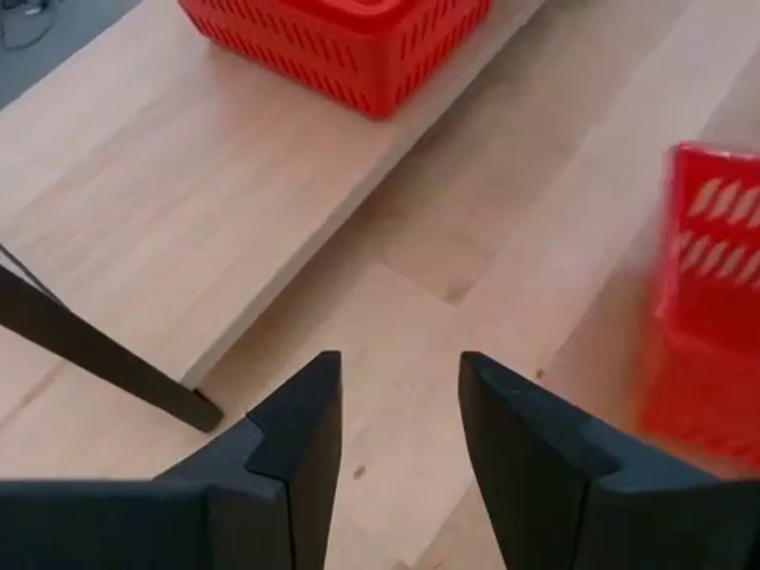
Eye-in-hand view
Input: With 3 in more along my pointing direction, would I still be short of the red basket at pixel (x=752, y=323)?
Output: yep
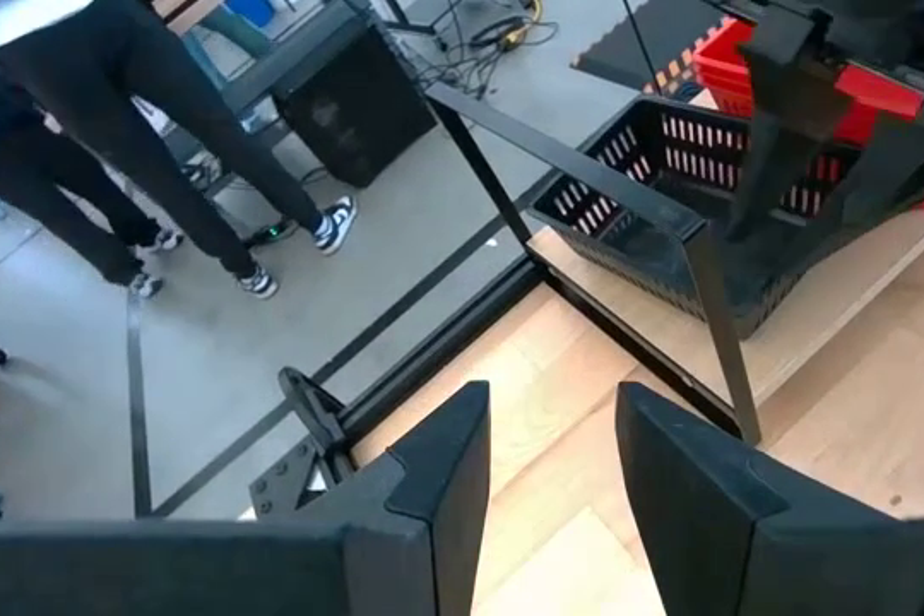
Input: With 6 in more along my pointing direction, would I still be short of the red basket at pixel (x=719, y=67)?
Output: yep
